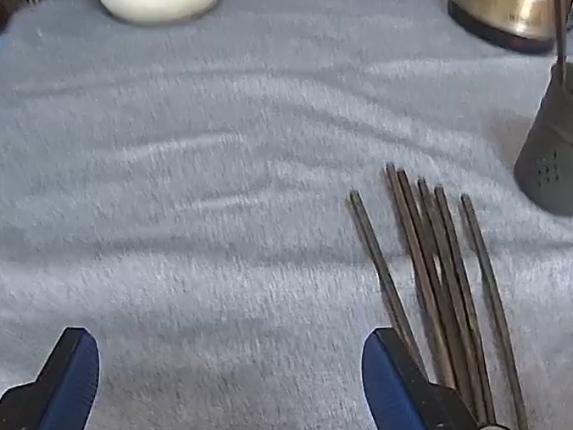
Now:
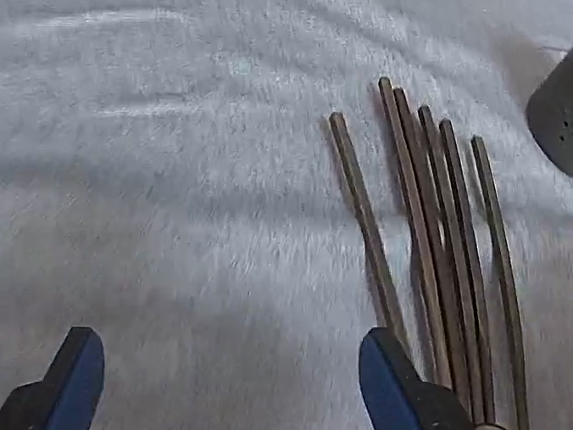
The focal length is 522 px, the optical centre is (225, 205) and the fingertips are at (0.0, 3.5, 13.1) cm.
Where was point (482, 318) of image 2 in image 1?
[475, 330]
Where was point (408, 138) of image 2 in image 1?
[408, 203]
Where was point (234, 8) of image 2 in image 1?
[278, 128]
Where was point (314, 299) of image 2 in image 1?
[344, 314]
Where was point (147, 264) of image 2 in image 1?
[228, 297]
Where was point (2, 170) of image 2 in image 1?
[124, 245]
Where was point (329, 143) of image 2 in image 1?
[350, 213]
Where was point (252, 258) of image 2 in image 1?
[299, 290]
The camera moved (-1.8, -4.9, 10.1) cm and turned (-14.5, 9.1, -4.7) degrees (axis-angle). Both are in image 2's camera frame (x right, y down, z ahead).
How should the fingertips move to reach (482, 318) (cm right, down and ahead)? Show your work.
Match in image 1: (475, 330)
Lens distortion: significant, but it mostly cancels in the depth
With the camera's turn undone = (475, 330) rotated by (14.5, -9.1, 4.7) degrees = (369, 207)
Shift in x = 369 − 482 = -113 px
Pixels from centre = 369 − 225 = 144 px
Depth = (focal length × move right − pixels from centre × move ahead) ÷ shift = (522 × (-1.8) − 144 × 10.1) ÷ (-113) = (-939.6 − 1454.4) ÷ (-113) = -2394 ÷ (-113) = 21.2 cm
Right of the camera ≈ 11.6 cm
Down from the camera ≈ 5.1 cm
Offset = (right, down, depth) − fingertips = (11.6, 5.1, 21.2) − (0.0, 3.5, 13.1) = (11.6, 1.6, 8.1) cm
Would the fingertips close on that exact spot? no
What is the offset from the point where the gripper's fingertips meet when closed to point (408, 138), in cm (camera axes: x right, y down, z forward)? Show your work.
Match in image 1: (408, 203)
Lens distortion: small
With the camera's turn undone = (408, 203) rotated by (14.5, -9.1, 4.7) degrees = (328, 82)
Shift in x = 328 − 408 = -80 px
Pixels from centre = 328 − 225 = 103 px
Depth = (focal length × move right − pixels from centre × move ahead) ÷ shift = (522 × (-1.8) − 103 × 10.1) ÷ (-80) = (-939.6 − 1040.3) ÷ (-80) = -1979.9 ÷ (-80) = 24.7 cm
Right of the camera ≈ 9.1 cm
Down from the camera ≈ -3.3 cm
Offset = (right, down, depth) − fingertips = (9.1, -3.3, 24.7) − (0.0, 3.5, 13.1) = (9.1, -6.8, 11.6) cm
Would the fingertips close on that exact spot? no
